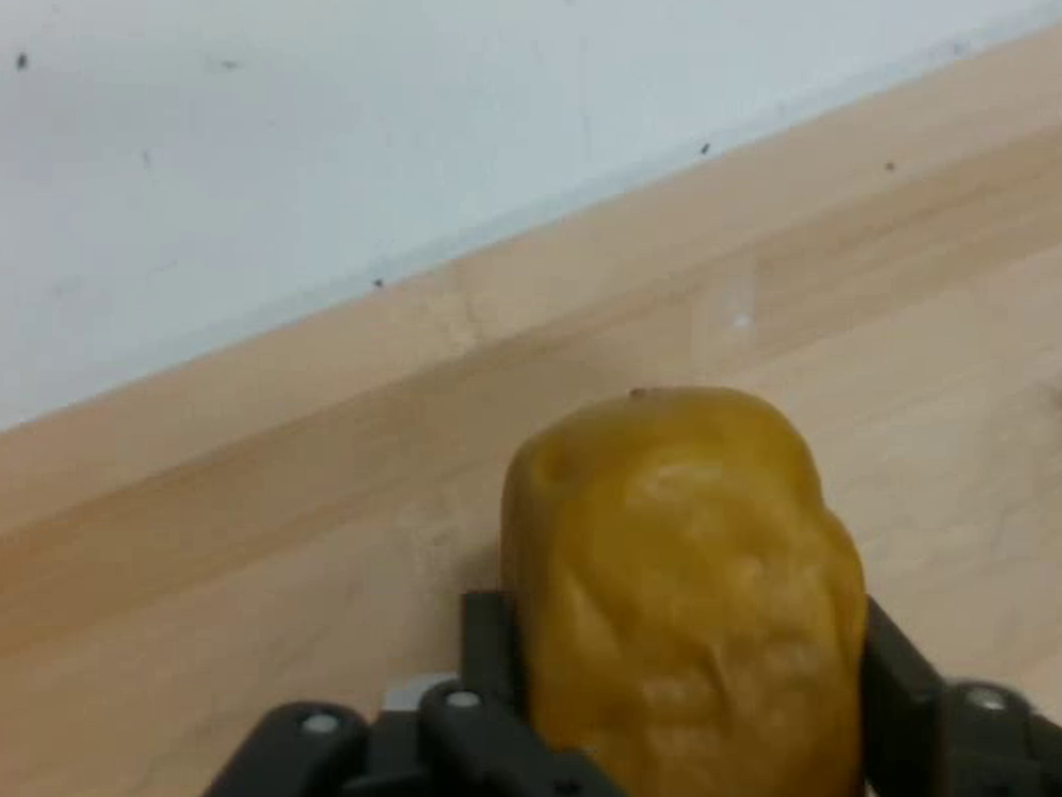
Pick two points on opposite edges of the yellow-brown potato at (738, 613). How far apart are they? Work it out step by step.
Real span ≈ 4.4 cm
Edge pixels: (519, 613), (865, 613)
Span in pixels = 865 - 519 = 346 px
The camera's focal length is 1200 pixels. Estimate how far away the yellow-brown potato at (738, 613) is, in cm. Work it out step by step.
Distance from the camera = focal length × real span / span in pixels = 1200 × 4.4 / 346 = 15.3 cm
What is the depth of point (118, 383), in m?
0.255
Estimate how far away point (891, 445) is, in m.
0.245
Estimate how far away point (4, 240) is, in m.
0.259
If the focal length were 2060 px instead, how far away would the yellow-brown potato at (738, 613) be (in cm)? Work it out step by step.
Distance from the camera = focal length × real span / span in pixels = 2060 × 4.4 / 346 = 26.2 cm
